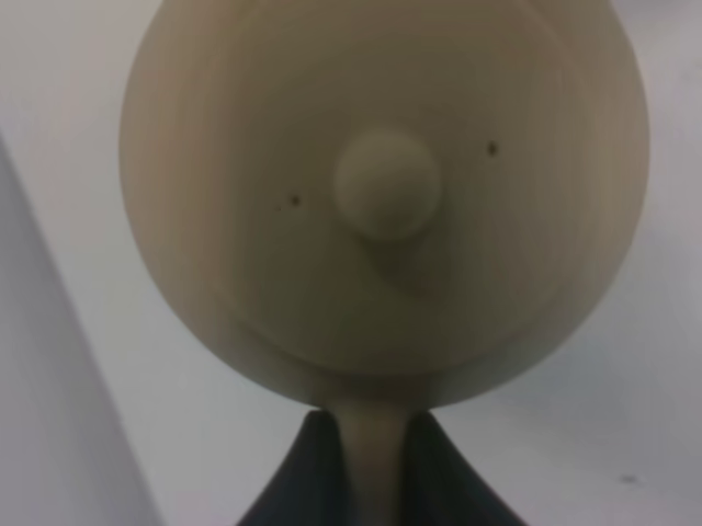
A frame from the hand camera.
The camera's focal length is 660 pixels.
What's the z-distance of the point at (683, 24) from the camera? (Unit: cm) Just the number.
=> 19.8
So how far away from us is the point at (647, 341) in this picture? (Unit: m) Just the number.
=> 0.238
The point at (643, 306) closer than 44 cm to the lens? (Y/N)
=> Y
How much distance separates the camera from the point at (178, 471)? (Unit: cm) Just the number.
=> 38.0
